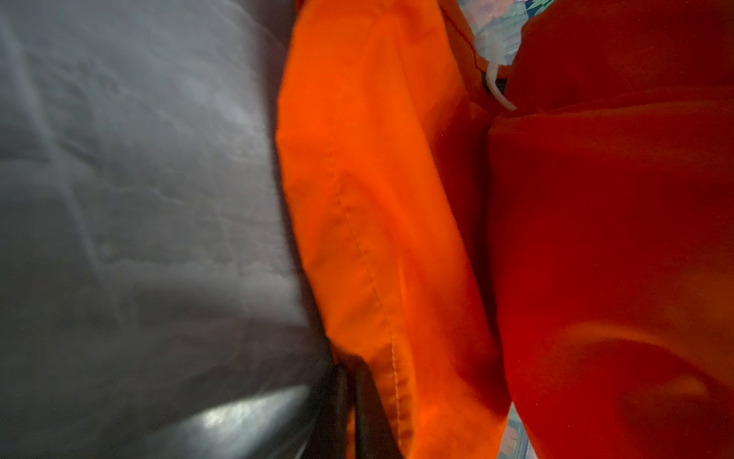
gripper to the stitched hem @ <379, 298> move?? left right up down fwd back

1.0 cm right, 3.1 cm up and 0.5 cm forward from the fingertips.

